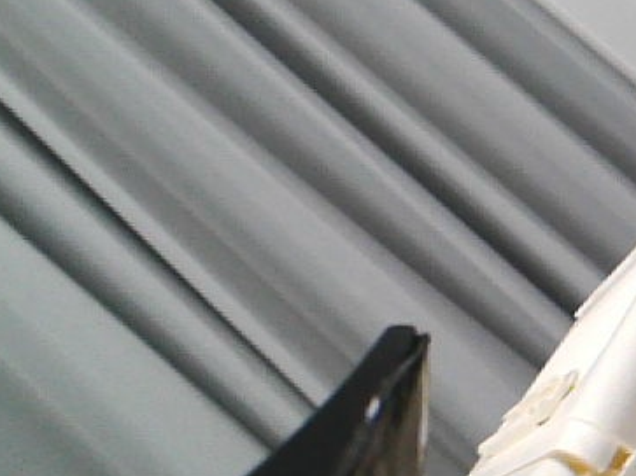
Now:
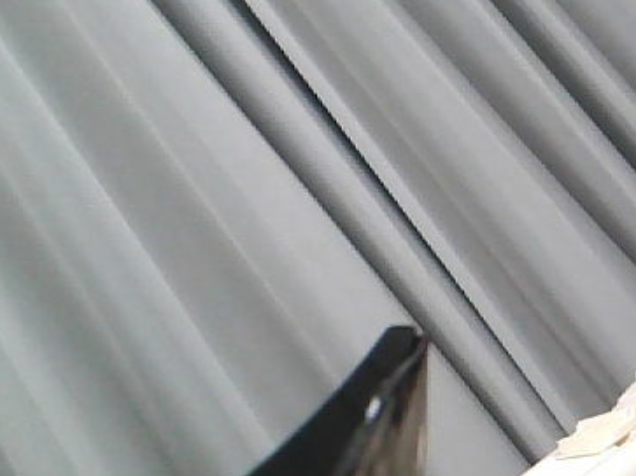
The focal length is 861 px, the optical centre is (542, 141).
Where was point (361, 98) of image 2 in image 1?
[151, 189]
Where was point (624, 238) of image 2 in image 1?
[463, 300]
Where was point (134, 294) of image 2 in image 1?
out of view
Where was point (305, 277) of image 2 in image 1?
[99, 401]
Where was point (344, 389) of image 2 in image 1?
on the gripper
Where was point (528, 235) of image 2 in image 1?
[358, 313]
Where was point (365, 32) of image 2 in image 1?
[149, 115]
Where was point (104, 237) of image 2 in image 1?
out of view
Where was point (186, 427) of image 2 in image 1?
out of view
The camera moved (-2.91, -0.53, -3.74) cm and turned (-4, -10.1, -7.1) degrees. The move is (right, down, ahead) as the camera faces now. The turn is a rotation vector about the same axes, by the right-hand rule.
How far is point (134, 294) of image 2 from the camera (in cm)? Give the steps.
Same point in image 1: out of view, so can't triangulate
Depth: about 79.1 cm
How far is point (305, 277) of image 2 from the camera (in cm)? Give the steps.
Same point in image 1: (99, 401)
Lens distortion: too large to triangulate
Depth: about 83.6 cm
